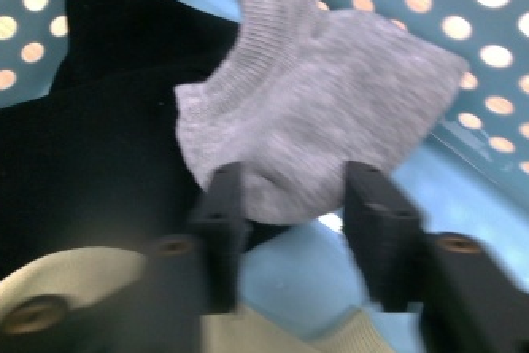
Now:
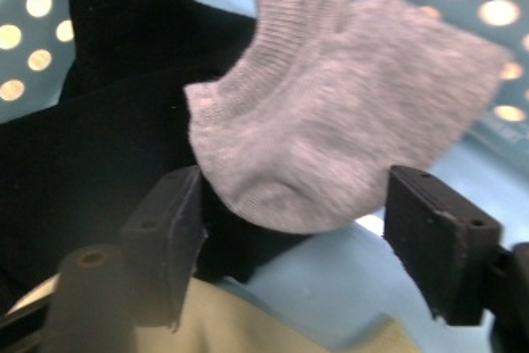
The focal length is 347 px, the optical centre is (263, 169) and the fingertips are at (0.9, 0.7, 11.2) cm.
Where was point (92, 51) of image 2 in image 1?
[85, 47]
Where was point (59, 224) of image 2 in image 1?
[43, 212]
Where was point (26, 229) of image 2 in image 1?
[9, 215]
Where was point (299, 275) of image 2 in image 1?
[273, 268]
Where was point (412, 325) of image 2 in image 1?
[374, 316]
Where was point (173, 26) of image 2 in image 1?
[164, 27]
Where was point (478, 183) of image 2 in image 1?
[444, 185]
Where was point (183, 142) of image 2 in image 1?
[169, 137]
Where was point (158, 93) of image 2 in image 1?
[146, 89]
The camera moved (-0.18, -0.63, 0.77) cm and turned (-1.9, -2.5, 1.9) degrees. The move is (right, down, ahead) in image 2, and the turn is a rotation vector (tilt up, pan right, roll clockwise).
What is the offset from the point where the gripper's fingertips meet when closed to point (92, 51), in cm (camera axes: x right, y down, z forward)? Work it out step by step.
In image 1: (85, 47)
Lens distortion: small
With the camera's turn undone = (85, 47) rotated by (1.9, 2.5, -1.9) degrees = (98, 42)
Disparity in y = 42 − 51 = -9 px, too small to triangulate
Estimated depth ≈ 13.1 cm
Right of the camera = (x − centre x) × depth ÷ focal length = (92 − 263) × 13.1 ÷ 347 = -6.5 cm
Down from the camera = (y − centre y) × depth ÷ focal length = (51 − 169) × 13.1 ÷ 347 = -4.5 cm
From the fingertips = (right, down, depth) − fingertips = (-6.5, -4.5, 13.1) − (0.9, 0.7, 11.2) = (-7.4, -5.2, 1.9) cm
Between the fingers? no
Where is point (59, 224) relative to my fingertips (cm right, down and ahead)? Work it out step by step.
In image 1: (43, 212)
Lens distortion: small
With the camera's turn undone = (43, 212) rotated by (1.9, 2.5, -1.9) degrees = (66, 206)
Disparity in y = 206 − 224 = -18 px
Pixels from centre = 206 − 169 = 37 px
Depth = (focal length × move down − pixels from centre × move ahead) ÷ disparity = (347 × (-0.63) − 37 × 0.77) ÷ (-18) = (-218.61 − 28.49) ÷ (-18) = -247.1 ÷ (-18) = 13.7 cm
Right of the camera = (x − centre x) × depth ÷ focal length = (59 − 263) × 13.7 ÷ 347 = -8.1 cm
Down from the camera = (y − centre y) × depth ÷ focal length = (224 − 169) × 13.7 ÷ 347 = 2.2 cm
From the fingertips = (right, down, depth) − fingertips = (-8.1, 2.2, 13.7) − (0.9, 0.7, 11.2) = (-9.0, 1.5, 2.5) cm
Between the fingers? no
